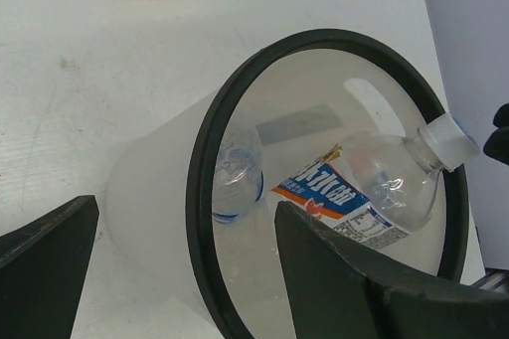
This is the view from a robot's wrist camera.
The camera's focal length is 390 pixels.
<question>If the cap at (443,135) is the target, which direction of camera turn would correct the aim, right or left?</question>
<answer>Right.</answer>
<question>If the camera rolled a half turn around its lens axis, which side of the image would the cap at (443,135) be on, left or right?</question>
<answer>Left.</answer>
